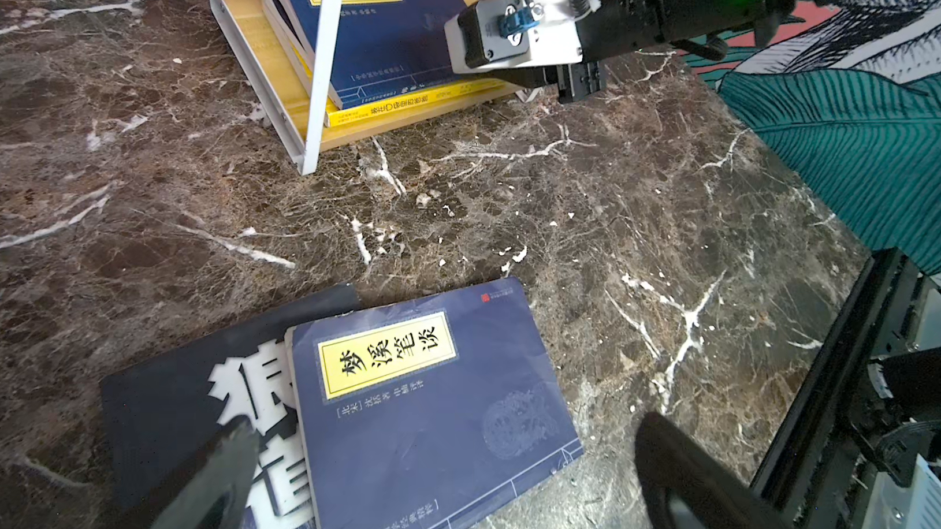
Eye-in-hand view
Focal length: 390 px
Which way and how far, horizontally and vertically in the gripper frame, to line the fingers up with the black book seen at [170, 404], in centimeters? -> Left 14.8 cm; down 9.7 cm
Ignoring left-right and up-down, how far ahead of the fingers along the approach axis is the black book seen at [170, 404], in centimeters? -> 8.7 cm
